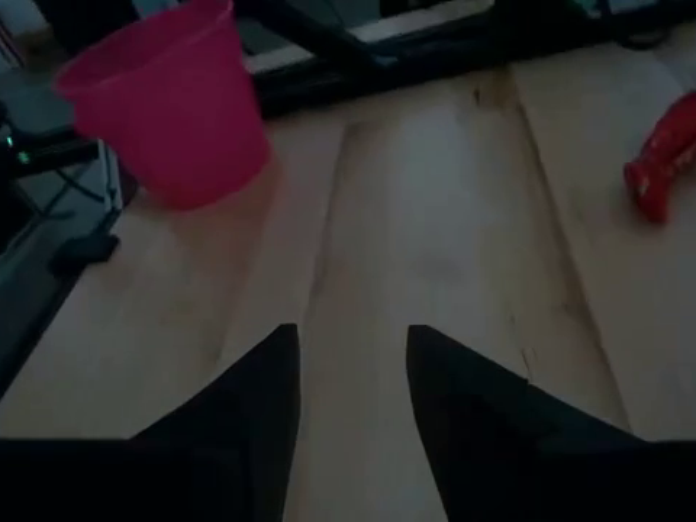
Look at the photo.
> Which is nearer to us in this shot, point (605,116) or point (451,387)?
Point (451,387)
> Is point (112,324) farther from the camera than point (231,164)?
No
> Please determine how far apart point (115,332) and point (451,387) are. Use cm.
27.2 centimetres
> Which is farther out, point (672,157) or point (206,273)?
Point (206,273)
